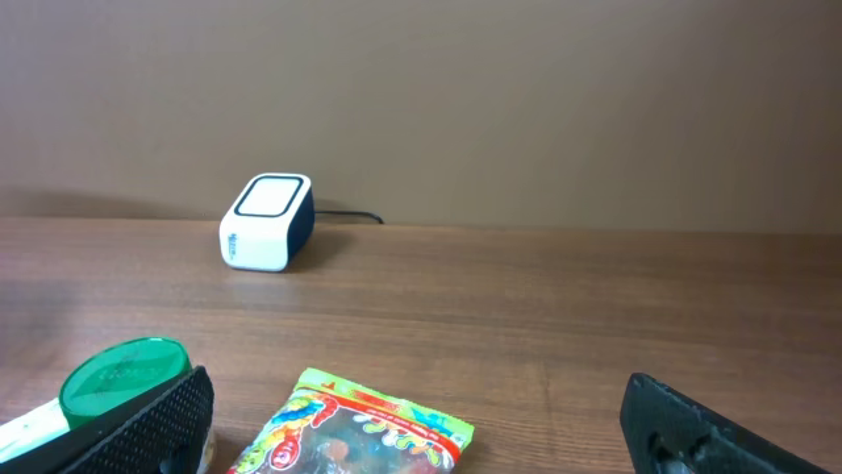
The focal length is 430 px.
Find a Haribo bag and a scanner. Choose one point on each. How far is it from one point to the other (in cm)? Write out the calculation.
Haribo bag: at (355, 435), depth ≈ 26.1 cm
Scanner: at (269, 220), depth ≈ 50.6 cm
Gap across the image ≈ 19.7 cm
Depth gap = 50.6 - 26.1 = 24.5 cm
Distance = √(gap across the image² + depth gap²) = √(19.7² + 24.5²) = 31.4 cm
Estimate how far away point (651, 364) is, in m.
0.361
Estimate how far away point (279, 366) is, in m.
0.368
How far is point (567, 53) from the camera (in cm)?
51.5
